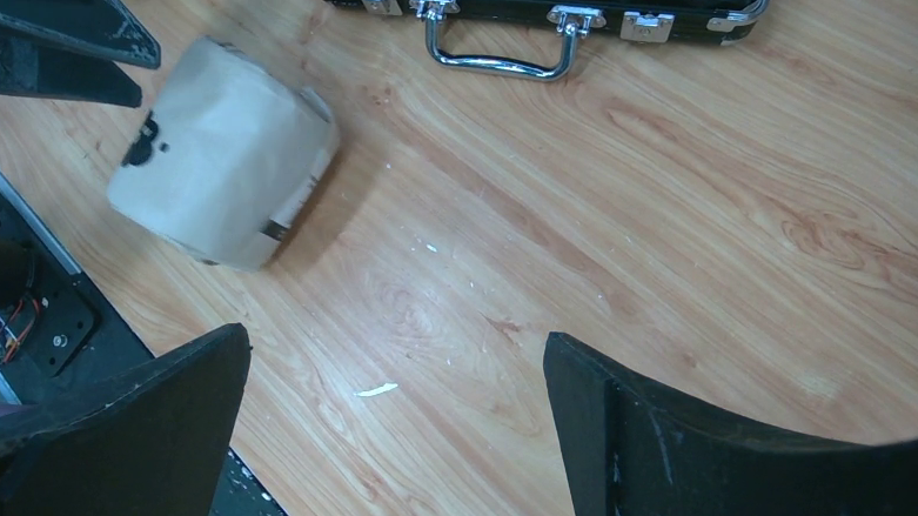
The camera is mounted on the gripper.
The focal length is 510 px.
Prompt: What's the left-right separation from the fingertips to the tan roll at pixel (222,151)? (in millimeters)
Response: left 106

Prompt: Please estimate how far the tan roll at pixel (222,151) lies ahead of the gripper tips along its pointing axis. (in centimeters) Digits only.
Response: 16.1

